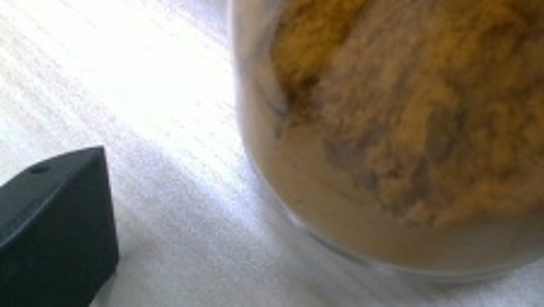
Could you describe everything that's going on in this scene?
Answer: A clear, rounded container holding a clumpy orange-brown substance fills much of the right side of the view. It rests on a pale surface with a bright glare toward the upper left. A dark, angular piece, probably part of the gripper, pokes in at the lower left.
Distance of point (521,85) from the lens?
Answer: approx. 2.7 in
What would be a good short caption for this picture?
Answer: Clear container of orange-brown powder
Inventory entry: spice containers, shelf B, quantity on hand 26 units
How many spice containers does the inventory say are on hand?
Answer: 26 units
Please estimate how far point (252,170) lies from the orange jar at pixel (472,49).
Answer: approx. 3.0 in
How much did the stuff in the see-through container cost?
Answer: The photo can't tell me that.
Order point (320,71) and point (204,71) by distance to the camera: which is closest?
Answer: point (320,71)
How far apart, point to point, are point (35,206) and point (80,288)?
Answer: approx. 0.7 in
